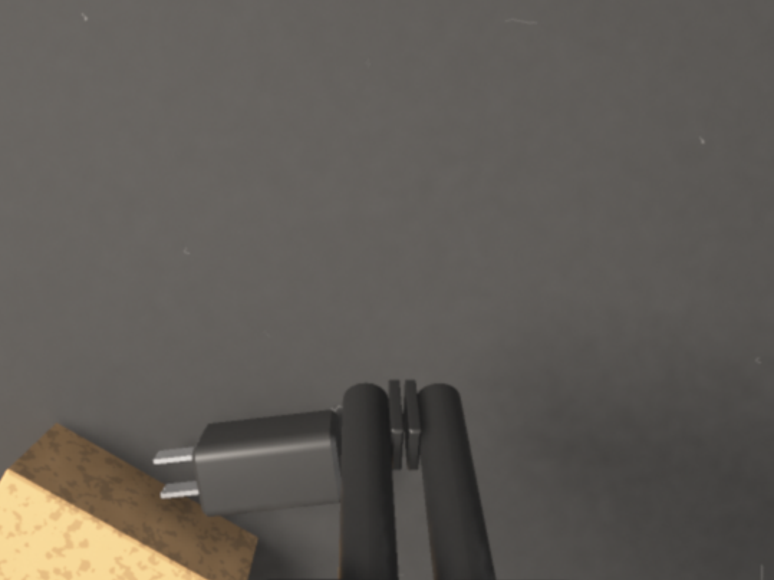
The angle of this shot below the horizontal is 76°.
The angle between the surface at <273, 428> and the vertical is 0°.
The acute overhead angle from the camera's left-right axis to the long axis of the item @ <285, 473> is 7°.
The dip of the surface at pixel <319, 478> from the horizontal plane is 0°.
